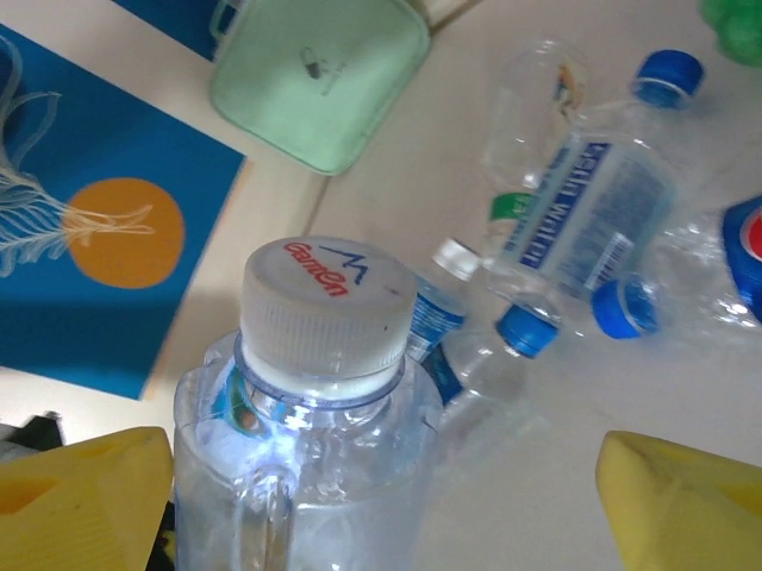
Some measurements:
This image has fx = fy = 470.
Measured from the gripper fingertips, where does the red label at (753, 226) sit? Use millimetres and the camera axes x right, y down, z forward, and give x, y, z.
(134, -55, 74)
Express the location of the green bottle relative to the camera as a 3D vector in millimetres, with the axes being x right, y down, z forward.
(172, -129, 225)
